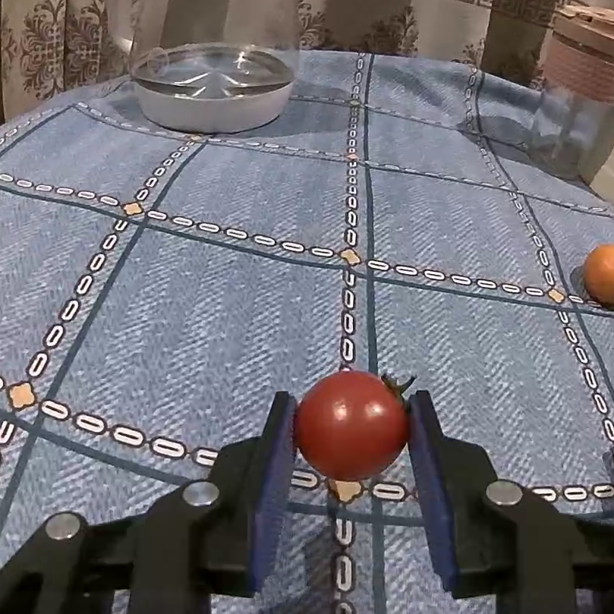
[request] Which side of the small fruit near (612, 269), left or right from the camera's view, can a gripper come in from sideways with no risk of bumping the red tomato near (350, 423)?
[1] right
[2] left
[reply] 1
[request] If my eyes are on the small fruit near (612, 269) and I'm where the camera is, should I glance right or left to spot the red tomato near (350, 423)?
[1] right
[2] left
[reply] 2
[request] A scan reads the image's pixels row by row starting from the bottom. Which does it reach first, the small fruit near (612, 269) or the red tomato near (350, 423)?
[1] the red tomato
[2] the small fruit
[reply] 1
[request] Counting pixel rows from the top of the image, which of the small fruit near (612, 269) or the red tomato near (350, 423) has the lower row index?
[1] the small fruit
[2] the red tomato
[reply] 1
